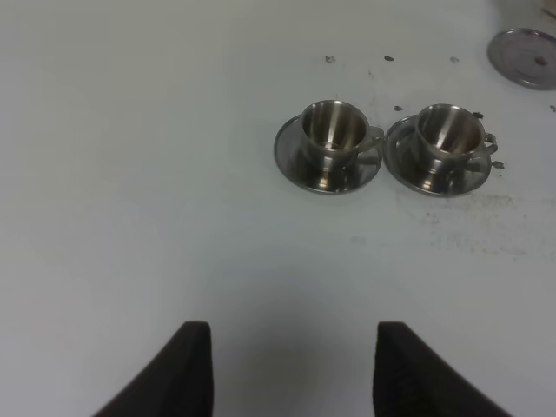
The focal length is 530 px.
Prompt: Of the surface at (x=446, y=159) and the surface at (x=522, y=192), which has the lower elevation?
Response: the surface at (x=522, y=192)

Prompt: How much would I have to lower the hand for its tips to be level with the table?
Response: around 0.219m

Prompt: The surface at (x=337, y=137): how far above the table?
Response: around 0.017m

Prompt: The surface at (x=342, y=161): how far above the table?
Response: around 0.023m

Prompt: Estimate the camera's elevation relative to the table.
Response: around 0.336m

